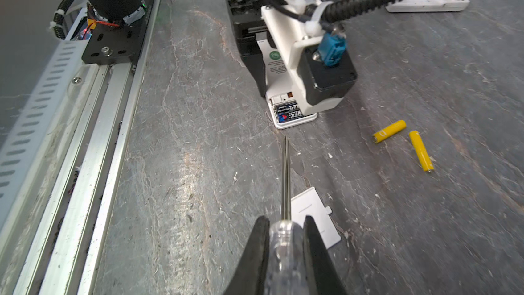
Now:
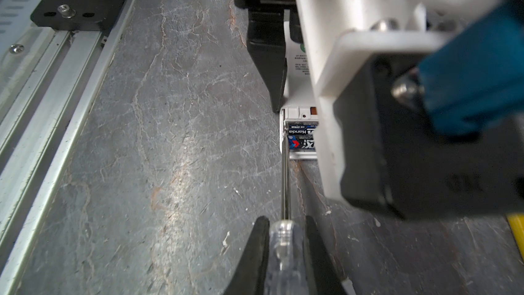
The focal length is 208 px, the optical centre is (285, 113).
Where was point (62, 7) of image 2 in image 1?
[104, 49]
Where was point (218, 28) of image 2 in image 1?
[214, 50]
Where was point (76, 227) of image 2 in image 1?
[140, 181]
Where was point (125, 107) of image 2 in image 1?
[157, 108]
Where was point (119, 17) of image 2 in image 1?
[142, 51]
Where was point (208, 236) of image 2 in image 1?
[224, 175]
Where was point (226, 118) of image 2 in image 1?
[227, 107]
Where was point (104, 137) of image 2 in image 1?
[147, 128]
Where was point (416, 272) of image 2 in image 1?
[355, 179]
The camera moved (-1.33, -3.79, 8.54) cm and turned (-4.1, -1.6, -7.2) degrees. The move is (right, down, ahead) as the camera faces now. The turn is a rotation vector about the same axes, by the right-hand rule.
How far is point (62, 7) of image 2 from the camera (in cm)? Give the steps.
Match in image 1: (104, 49)
Lens distortion: small, but non-square pixels can throw off triangulation
Estimated depth ≈ 19.9 cm
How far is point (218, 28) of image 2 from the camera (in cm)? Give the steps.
Match in image 1: (214, 50)
Lens distortion: small, but non-square pixels can throw off triangulation
Estimated depth ≈ 22.0 cm
